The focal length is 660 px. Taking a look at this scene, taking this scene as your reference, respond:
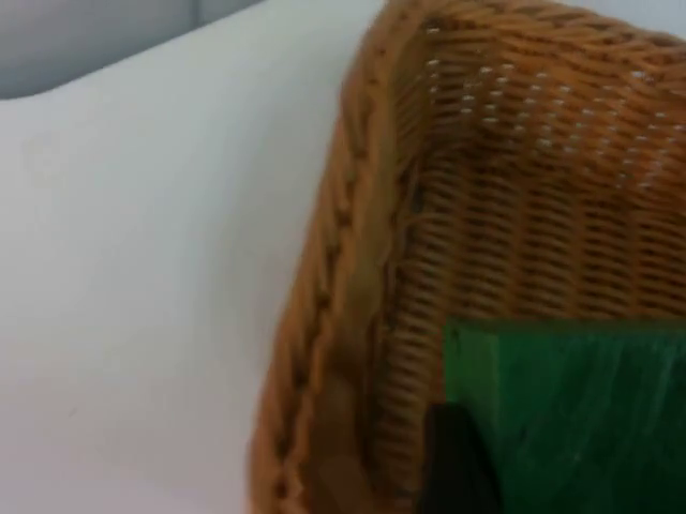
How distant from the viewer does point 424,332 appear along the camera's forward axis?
232 mm

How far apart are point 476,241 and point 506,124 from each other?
46mm

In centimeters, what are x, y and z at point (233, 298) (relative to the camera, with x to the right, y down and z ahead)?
(-4.1, 1.1, 23.6)

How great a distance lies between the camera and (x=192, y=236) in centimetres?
24.2

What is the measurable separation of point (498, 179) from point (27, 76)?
199 mm

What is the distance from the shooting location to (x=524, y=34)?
8.79 inches

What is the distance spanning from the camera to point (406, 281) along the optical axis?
0.780 ft

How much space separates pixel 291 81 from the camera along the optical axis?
0.896 ft

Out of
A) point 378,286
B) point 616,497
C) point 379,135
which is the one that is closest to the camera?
point 616,497

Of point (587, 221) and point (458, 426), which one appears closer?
point (458, 426)

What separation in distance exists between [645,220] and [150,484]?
0.208 meters

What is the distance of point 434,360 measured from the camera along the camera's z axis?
0.229m

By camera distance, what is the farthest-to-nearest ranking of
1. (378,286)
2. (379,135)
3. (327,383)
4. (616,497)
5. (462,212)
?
1. (462,212)
2. (378,286)
3. (379,135)
4. (327,383)
5. (616,497)

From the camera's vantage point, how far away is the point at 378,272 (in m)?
0.221

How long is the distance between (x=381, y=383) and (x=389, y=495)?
0.035 m

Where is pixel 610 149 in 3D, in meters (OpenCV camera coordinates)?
(0.099, -0.045, 0.250)

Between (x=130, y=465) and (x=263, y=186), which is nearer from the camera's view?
(x=130, y=465)

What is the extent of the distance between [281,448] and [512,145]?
15.6cm

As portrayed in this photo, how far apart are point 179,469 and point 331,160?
11.1cm

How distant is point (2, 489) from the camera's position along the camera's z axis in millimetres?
203

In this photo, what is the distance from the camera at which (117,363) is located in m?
0.222

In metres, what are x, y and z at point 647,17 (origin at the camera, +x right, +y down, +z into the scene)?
(0.144, -0.120, 0.318)

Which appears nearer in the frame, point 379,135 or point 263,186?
point 379,135
